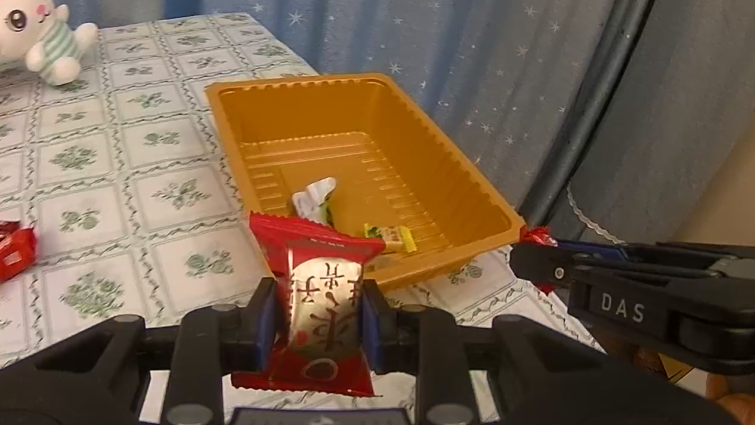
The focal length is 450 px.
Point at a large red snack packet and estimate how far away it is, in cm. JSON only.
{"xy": [314, 264], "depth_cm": 13.3}
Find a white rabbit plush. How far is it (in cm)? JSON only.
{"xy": [22, 21], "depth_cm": 43.5}
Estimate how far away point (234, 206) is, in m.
0.405
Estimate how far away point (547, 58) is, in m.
1.057
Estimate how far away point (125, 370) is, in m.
0.077
